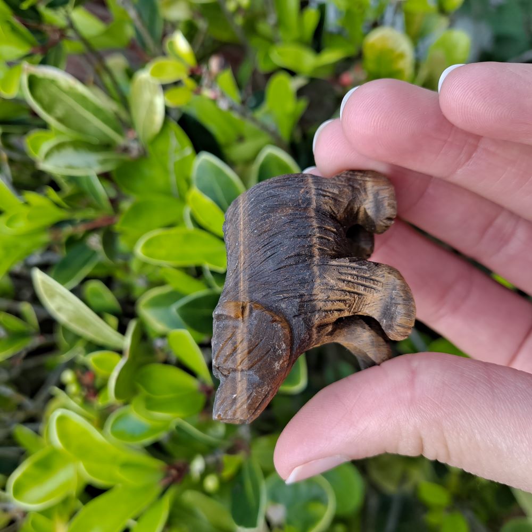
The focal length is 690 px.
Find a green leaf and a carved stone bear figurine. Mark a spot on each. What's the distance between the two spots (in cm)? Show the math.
Green leaf: at (71, 105), depth ≈ 17.1 cm
Carved stone bear figurine: at (304, 283), depth ≈ 13.4 cm
Gap across the image ≈ 7.0 cm
Depth gap = 17.1 − 13.4 = 3.7 cm
Total distance = √(gap across the image² + depth gap²) = √(7.0² + 3.7²) = 7.9 cm
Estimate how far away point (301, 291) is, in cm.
13.4
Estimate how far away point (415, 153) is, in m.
0.153
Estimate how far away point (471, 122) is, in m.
0.137
